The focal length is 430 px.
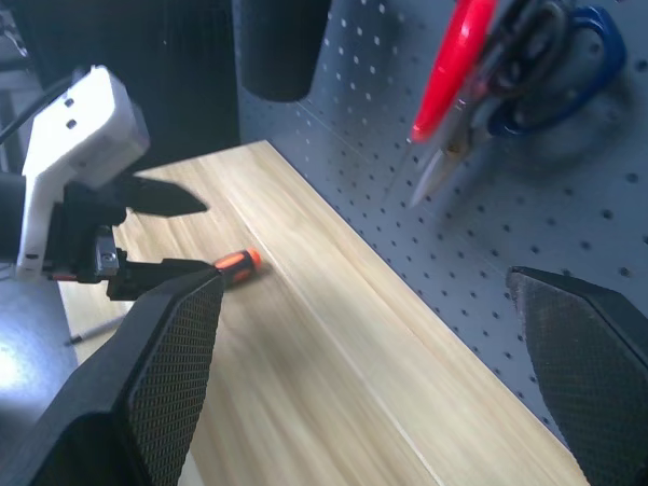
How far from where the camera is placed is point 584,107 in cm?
22.0

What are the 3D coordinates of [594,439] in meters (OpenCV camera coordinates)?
(0.046, 0.034, 0.073)

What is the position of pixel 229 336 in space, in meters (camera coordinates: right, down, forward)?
(-0.081, 0.080, 0.363)

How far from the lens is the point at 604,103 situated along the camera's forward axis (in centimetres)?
21.2

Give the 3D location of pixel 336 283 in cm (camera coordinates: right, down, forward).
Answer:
(1.3, 4.0, 41.8)

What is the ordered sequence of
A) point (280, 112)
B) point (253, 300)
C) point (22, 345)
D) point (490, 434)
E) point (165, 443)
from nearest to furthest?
point (165, 443) → point (490, 434) → point (253, 300) → point (280, 112) → point (22, 345)

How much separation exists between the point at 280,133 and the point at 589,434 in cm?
53.8

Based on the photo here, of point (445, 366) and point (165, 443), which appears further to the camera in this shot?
point (445, 366)

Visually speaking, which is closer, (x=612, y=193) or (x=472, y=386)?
(x=612, y=193)

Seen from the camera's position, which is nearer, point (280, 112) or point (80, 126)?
point (80, 126)

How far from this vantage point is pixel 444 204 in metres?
0.34

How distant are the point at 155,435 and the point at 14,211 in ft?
0.61

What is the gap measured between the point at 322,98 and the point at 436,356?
0.28 metres

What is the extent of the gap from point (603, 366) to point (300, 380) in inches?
11.36

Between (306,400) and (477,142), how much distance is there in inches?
8.70

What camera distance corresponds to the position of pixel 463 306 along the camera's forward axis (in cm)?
36.1

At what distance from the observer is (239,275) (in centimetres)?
40.1

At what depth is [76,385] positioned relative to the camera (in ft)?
0.20

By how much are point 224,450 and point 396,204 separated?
24.6 cm

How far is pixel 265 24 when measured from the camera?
0.30m

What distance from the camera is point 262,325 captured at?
0.37m

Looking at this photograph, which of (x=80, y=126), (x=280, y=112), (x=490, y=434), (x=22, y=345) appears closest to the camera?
(x=80, y=126)

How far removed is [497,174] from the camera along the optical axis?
11.12 inches
